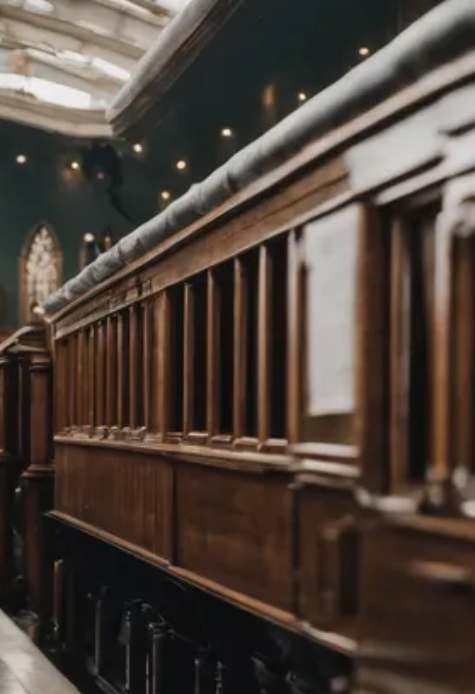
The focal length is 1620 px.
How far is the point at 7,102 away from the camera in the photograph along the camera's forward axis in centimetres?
3992

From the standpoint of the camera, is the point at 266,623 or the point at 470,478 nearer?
the point at 470,478

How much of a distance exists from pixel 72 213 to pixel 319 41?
33172mm

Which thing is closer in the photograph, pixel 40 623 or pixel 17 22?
pixel 40 623

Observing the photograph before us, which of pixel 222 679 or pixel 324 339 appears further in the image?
pixel 222 679

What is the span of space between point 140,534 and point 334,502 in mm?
3768

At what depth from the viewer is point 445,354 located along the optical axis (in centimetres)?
335

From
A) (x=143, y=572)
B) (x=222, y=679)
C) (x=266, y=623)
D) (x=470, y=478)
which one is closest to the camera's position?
(x=470, y=478)

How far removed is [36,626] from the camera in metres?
12.5

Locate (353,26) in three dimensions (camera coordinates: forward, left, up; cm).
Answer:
(911, -65, 179)

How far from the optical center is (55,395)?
12439mm

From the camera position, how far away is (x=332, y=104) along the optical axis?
430 centimetres

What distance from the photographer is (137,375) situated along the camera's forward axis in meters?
8.47

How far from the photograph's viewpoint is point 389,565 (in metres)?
3.64

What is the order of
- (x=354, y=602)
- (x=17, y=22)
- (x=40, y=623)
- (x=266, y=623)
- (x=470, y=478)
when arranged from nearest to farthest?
1. (x=470, y=478)
2. (x=354, y=602)
3. (x=266, y=623)
4. (x=40, y=623)
5. (x=17, y=22)

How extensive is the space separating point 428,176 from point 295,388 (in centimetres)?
136

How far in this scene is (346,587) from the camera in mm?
4210

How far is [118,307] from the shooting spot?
8964 millimetres

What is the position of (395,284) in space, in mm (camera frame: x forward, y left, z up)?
(3780, -369, 145)

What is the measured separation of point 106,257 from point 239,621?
315 centimetres

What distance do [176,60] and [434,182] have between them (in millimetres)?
8395

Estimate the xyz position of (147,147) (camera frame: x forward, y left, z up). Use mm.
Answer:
(18556, 1028, 2276)

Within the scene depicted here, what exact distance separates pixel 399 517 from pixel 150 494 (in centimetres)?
430
